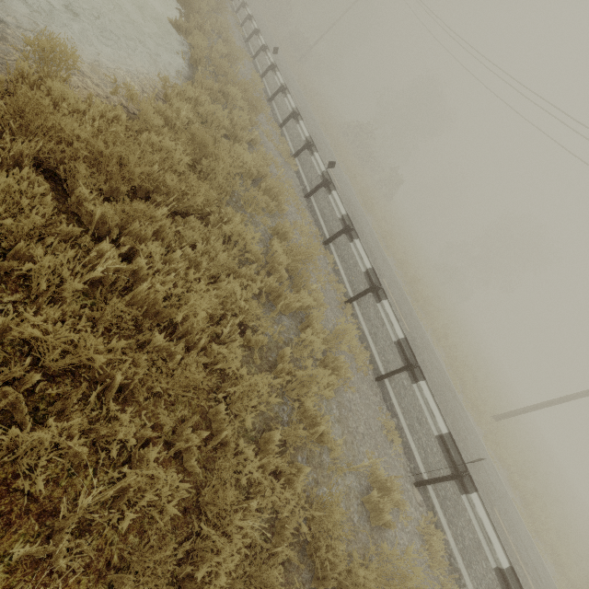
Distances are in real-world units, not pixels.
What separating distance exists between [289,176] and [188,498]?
8890 mm

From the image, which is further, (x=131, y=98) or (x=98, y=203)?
(x=131, y=98)

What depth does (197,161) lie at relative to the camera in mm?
5301

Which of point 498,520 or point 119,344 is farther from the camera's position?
point 498,520

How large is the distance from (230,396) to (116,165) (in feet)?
9.68

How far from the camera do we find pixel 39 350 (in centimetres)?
220

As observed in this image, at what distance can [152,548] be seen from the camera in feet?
6.77

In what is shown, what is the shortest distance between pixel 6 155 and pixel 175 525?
352 centimetres

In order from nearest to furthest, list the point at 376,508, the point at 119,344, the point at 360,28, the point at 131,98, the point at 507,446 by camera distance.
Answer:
the point at 119,344 → the point at 376,508 → the point at 131,98 → the point at 507,446 → the point at 360,28

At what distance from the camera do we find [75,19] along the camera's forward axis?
17.1 ft

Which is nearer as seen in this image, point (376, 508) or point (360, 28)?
point (376, 508)

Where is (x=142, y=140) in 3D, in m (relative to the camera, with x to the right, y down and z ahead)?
(-2.15, -2.18, 4.16)

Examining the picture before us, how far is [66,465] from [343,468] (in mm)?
3212

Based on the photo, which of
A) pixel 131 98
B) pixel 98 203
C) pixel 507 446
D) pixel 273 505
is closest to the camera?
pixel 98 203

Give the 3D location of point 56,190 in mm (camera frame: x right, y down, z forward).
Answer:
(-2528, -1110, 3129)

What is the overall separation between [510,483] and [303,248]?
1378 centimetres

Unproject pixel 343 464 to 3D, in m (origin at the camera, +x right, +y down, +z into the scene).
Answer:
(0.71, 2.45, 4.25)

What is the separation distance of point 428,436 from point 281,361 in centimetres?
475

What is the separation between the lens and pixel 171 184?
403 cm

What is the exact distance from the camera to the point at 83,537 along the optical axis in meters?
1.98

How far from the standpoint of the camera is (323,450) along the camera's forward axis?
13.3ft
